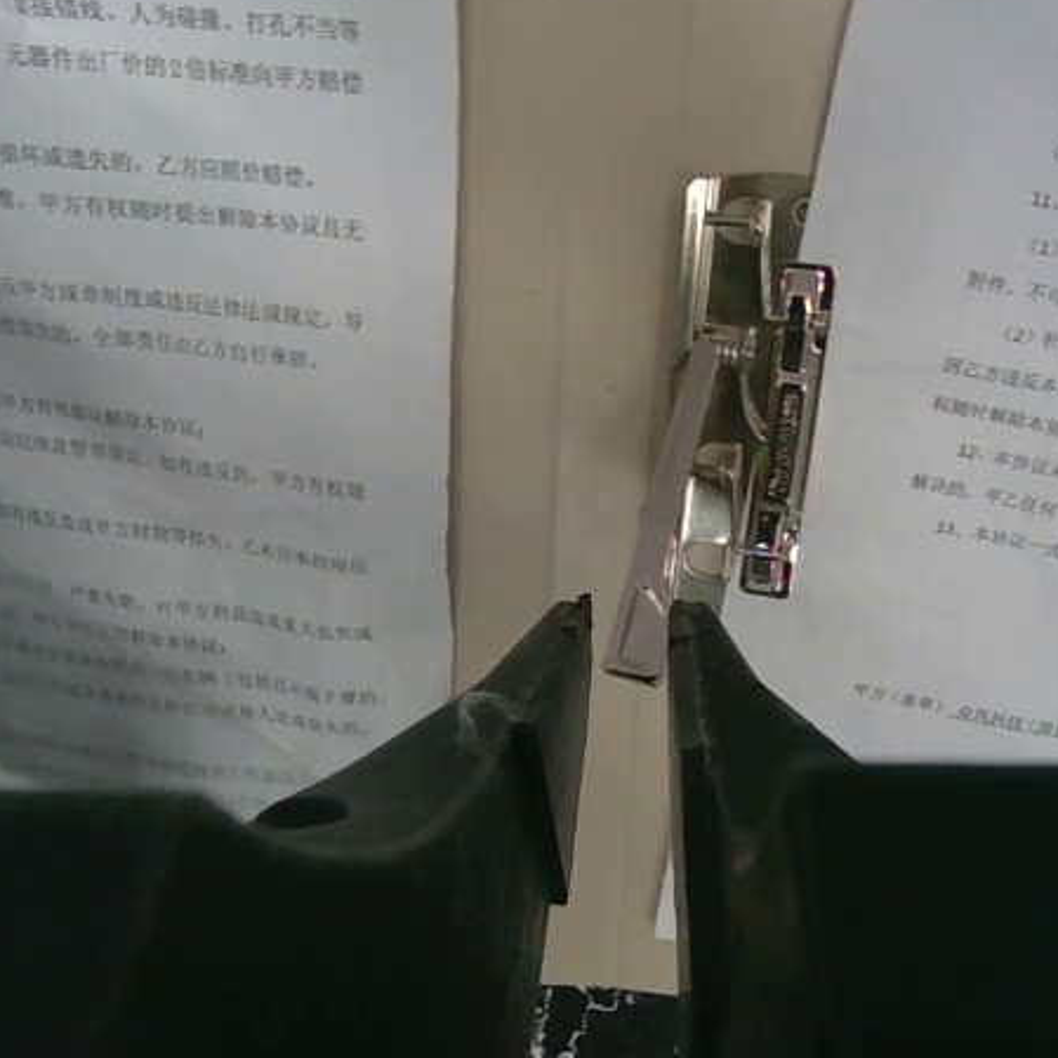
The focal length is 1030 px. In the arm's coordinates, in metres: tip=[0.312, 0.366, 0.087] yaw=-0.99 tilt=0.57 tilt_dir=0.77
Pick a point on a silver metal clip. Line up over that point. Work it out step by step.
Silver metal clip: pixel (726, 493)
Where the gripper would land: (670, 489)
Error right in the picture ≈ 0.011 m
Error up in the picture ≈ 0.000 m
Picture right, in the arm's axes = (cos(yaw), sin(yaw)) = (cos(-0.99), sin(-0.99)) = (0.549, -0.836)
Picture up, in the arm's axes = (-sin(yaw), cos(yaw)) = (0.836, 0.549)
Move = error right × picture right + error up × picture up = 0.011 × (0.549, -0.836) + 0.000 × (0.836, 0.549) = (0.006, -0.009) m
New position = tip + move = (0.312, 0.366) + (0.006, -0.009) = (0.318, 0.357) m
Distance to move = √(0.006² + (-0.009)²) = 0.011 m
Lined up before moving (within 0.02 m)? 0.011 < 0.02, so yes
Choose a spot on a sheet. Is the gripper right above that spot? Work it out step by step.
Sheet: pixel (67, 151)
Where the gripper would land: (670, 489)
Error right in the picture ≈ -0.119 m
Error up in the picture ≈ 0.066 m
Picture right, in the arm's axes = (cos(yaw), sin(yaw)) = (cos(-0.99), sin(-0.99)) = (0.549, -0.836)
Picture up, in the arm's axes = (-sin(yaw), cos(yaw)) = (0.836, 0.549)
Move = error right × picture right + error up × picture up = -0.119 × (0.549, -0.836) + 0.066 × (0.836, 0.549) = (-0.010, 0.136) m
New position = tip + move = (0.312, 0.366) + (-0.010, 0.136) = (0.302, 0.502) m
Distance to move = √((-0.010)² + 0.136²) = 0.136 m
Lined up (within 0.02 m)? 0.136 ≥ 0.02, so no
